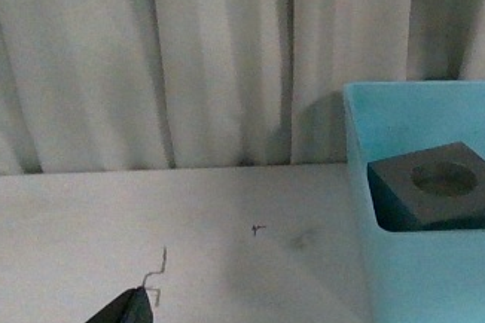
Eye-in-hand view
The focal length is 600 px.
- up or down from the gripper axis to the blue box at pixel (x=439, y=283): down
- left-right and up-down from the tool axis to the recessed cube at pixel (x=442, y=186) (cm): right: 8 / down: 18
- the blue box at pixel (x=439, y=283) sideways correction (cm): right: 7
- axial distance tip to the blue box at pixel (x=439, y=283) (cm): 23
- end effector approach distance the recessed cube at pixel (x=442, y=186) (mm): 326
